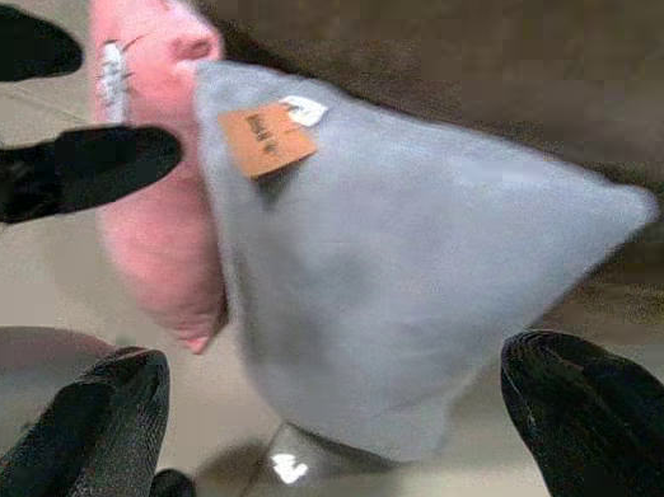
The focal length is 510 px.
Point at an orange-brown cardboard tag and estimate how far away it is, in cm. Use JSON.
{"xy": [266, 141], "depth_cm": 30.4}
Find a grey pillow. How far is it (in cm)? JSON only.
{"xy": [384, 262], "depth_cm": 29.8}
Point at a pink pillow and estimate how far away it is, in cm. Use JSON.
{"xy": [148, 42], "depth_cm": 44.5}
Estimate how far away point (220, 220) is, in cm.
36.1
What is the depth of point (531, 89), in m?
0.30
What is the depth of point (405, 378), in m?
0.34
